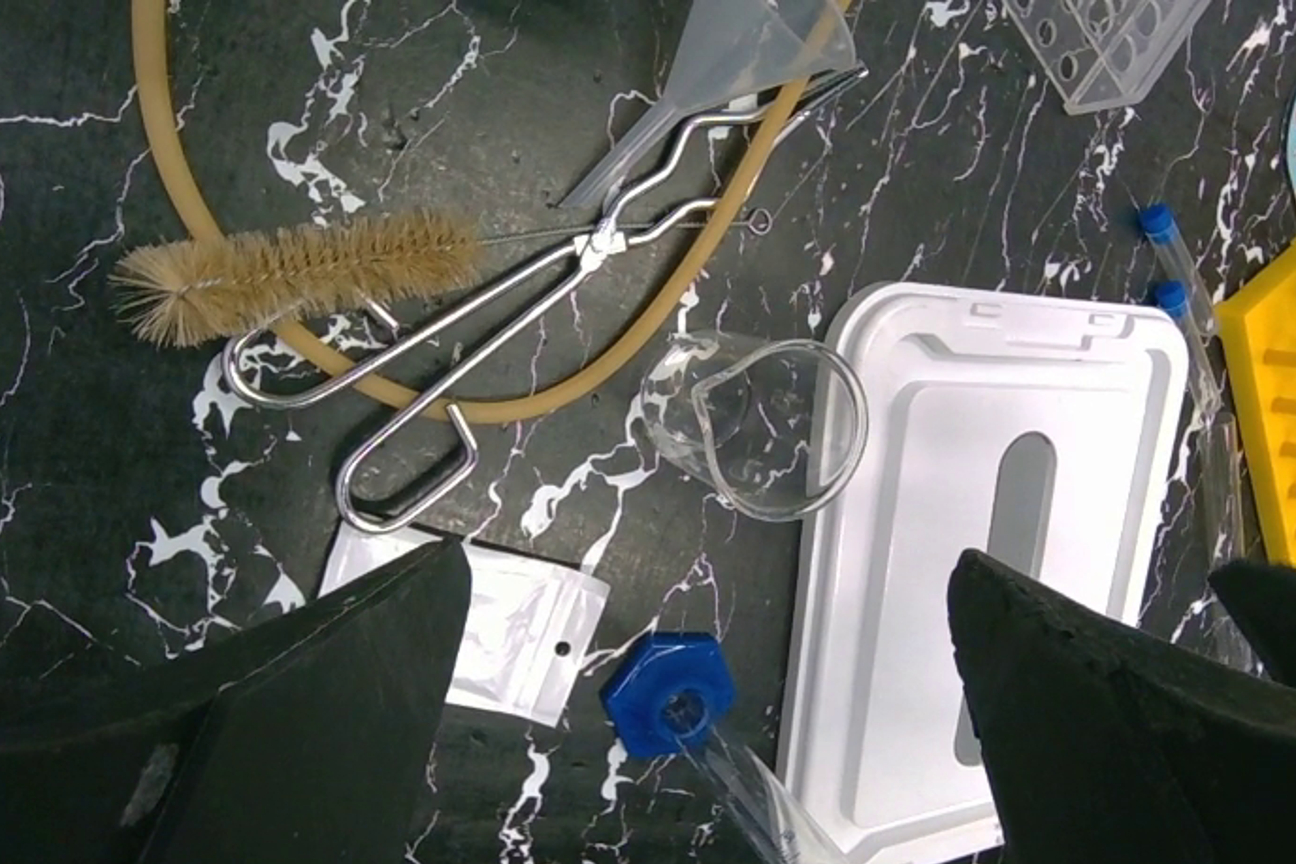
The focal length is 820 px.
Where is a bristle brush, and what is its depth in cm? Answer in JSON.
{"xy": [210, 290], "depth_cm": 21.3}
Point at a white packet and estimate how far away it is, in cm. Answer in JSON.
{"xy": [537, 603], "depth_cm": 29.8}
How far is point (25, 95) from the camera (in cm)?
20.9
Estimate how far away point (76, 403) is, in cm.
22.8
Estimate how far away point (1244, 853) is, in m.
0.066
